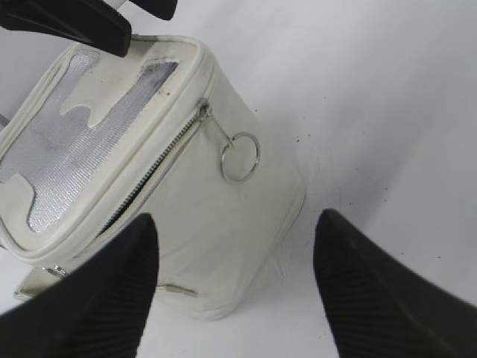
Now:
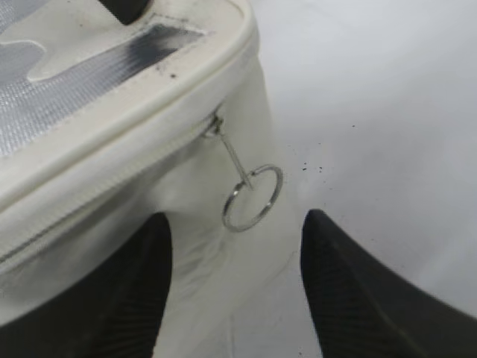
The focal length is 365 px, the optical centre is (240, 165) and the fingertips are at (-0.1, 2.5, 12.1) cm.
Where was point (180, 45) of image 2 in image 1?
[167, 74]
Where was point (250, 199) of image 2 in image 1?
[245, 160]
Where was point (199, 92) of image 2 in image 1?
[184, 96]
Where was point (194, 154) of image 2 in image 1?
[195, 132]
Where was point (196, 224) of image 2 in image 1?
[210, 183]
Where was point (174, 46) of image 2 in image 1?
[163, 76]
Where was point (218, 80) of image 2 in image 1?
[192, 86]
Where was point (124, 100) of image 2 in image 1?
[147, 115]
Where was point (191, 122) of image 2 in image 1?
[184, 114]
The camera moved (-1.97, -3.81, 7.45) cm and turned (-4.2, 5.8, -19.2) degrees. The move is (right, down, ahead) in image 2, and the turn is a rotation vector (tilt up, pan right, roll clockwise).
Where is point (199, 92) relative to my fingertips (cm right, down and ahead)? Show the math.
In image 1: (184, 96)
Lens distortion: small
With the camera's turn undone = (184, 96) rotated by (4.2, -5.8, 19.2) degrees = (176, 45)
Parallax in y = 45 - 92 = -47 px
Pixels from centre = 45 - 165 = -120 px
Depth = (focal length × move down - pixels from centre × move ahead) / parallax = (365 × (-3.81) - (-120) × 7.45) / (-47) = (-1390.65 - (-894)) / (-47) = -496.65 / (-47) = 10.6 cm
Right of the camera = (x - centre x) × depth / focal length = (199 - 240) × 10.6 / 365 = -1.2 cm
Down from the camera = (y - centre y) × depth / focal length = (92 - 165) × 10.6 / 365 = -2.1 cm
From the fingertips = (right, down, depth) - fingertips = (-1.2, -2.1, 10.6) - (-0.1, 2.5, 12.1) = (-1.1, -4.6, -1.5) cm
Between the fingers? no
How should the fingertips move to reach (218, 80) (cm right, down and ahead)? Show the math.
In image 1: (192, 86)
Lens distortion: small
With the camera's turn undone = (192, 86) rotated by (4.2, -5.8, 19.2) degrees = (188, 38)
Parallax in y = 38 - 80 = -42 px
Pixels from centre = 38 - 165 = -127 px
Depth = (focal length × move down - pixels from centre × move ahead) / parallax = (365 × (-3.81) - (-127) × 7.45) / (-42) = (-1390.65 - (-946.15)) / (-42) = -444.5 / (-42) = 10.6 cm
Right of the camera = (x - centre x) × depth / focal length = (218 - 240) × 10.6 / 365 = -0.6 cm
Down from the camera = (y - centre y) × depth / focal length = (80 - 165) × 10.6 / 365 = -2.5 cm
From the fingertips = (right, down, depth) - fingertips = (-0.6, -2.5, 10.6) - (-0.1, 2.5, 12.1) = (-0.5, -5.0, -1.5) cm
Between the fingers? no
